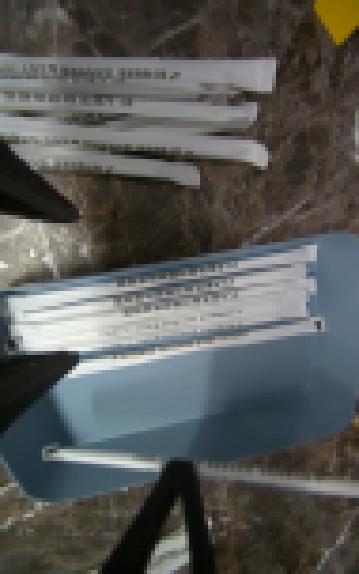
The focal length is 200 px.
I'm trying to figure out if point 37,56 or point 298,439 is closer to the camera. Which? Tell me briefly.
Looks like point 37,56.
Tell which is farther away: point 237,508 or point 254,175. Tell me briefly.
I think point 237,508.
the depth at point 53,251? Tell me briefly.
Depth: 15.1 centimeters.
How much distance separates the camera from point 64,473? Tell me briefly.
About 18.3 centimeters from the camera.
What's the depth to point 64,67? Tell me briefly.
Looks like 11.5 centimeters.
